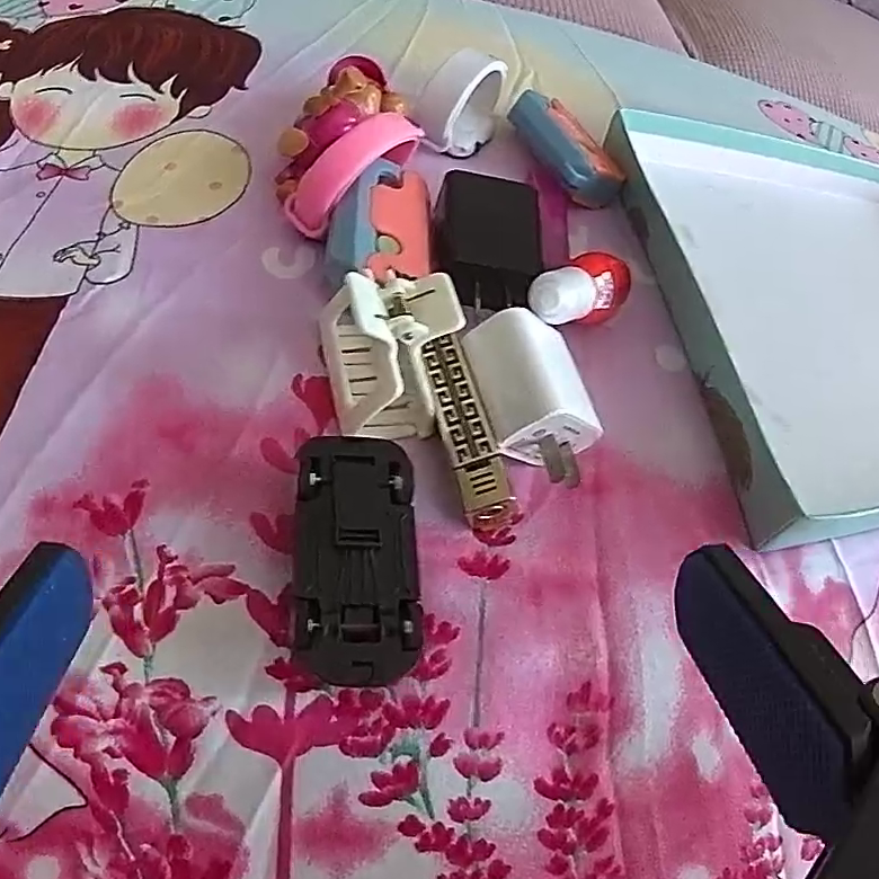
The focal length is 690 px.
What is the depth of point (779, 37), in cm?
57.3
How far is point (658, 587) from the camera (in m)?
0.207
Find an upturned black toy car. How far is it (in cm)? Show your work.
Location: (357, 564)
Opposite edges: (293, 561), (417, 562)
Size in pixels = √((417 - 293)² + (562 - 561)²) = 124 px
Actual size ≈ 3.4 cm
Depth = focal length × actual size / size in pixels = 690 × 3.4 / 124 = 18.9 cm
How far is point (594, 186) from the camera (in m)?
0.309
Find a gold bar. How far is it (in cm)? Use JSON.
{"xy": [473, 438], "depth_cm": 21.5}
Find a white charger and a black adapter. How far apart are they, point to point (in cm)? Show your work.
White charger: pixel (540, 389), depth ≈ 21.2 cm
Black adapter: pixel (488, 237), depth ≈ 26.7 cm
Difference across the image ≈ 5.7 cm
Depth difference = 26.7 - 21.2 = 5.5 cm
Straight-line distance = √(difference across the image² + depth difference²) = √(5.7² + 5.5²) = 7.9 cm
